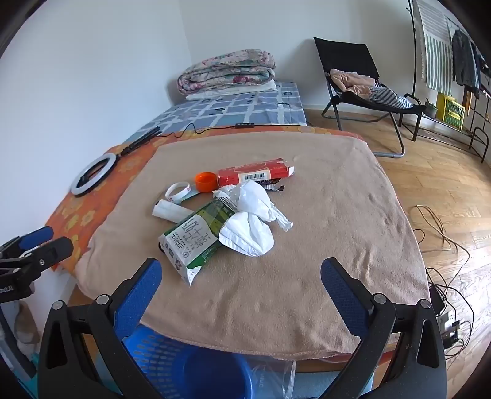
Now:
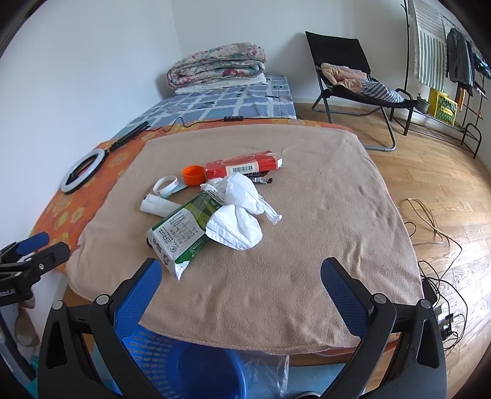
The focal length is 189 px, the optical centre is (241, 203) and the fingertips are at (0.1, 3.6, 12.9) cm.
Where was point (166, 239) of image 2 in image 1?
[178, 244]
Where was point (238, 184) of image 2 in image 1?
[251, 191]
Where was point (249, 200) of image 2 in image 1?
[261, 207]
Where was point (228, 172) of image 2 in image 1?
[240, 179]
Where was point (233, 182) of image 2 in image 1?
[246, 189]
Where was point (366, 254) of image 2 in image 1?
[375, 261]
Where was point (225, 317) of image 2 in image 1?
[236, 322]
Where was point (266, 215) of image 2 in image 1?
[278, 223]
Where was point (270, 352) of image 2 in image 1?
[279, 357]
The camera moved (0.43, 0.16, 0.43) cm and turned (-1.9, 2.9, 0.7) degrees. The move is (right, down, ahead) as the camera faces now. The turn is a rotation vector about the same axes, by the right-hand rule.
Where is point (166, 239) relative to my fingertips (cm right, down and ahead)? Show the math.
Match in image 1: (178, 244)
Lens distortion: small
Without the rotation = (178, 244) rotated by (1.9, -2.9, -0.7) degrees = (168, 239)
Disparity in x = 168 - 166 = 2 px, too small to triangulate
Depth: about 25.3 cm
Right of the camera: about -10.9 cm
Down from the camera: about 5.1 cm
Offset = (right, down, depth) - fingertips = (-10.9, 5.1, 25.3) - (0.1, 3.6, 12.9) = (-11.0, 1.5, 12.4) cm
If I closed now, would that point be between the fingertips? no
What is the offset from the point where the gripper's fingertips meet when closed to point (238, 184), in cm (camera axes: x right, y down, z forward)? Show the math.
Match in image 1: (251, 191)
Lens distortion: small
Without the rotation = (251, 191) rotated by (1.9, -2.9, -0.7) degrees = (241, 185)
Disparity in x = 241 - 238 = 3 px, too small to triangulate
Depth: about 25.7 cm
Right of the camera = (x - centre x) * depth / focal length = (238 - 241) * 25.7 / 189 = -0.4 cm
Down from the camera = (y - centre y) * depth / focal length = (184 - 203) * 25.7 / 189 = -2.6 cm
Offset = (right, down, depth) - fingertips = (-0.4, -2.6, 25.7) - (0.1, 3.6, 12.9) = (-0.5, -6.2, 12.8) cm
If I closed now, would that point be between the fingertips? no
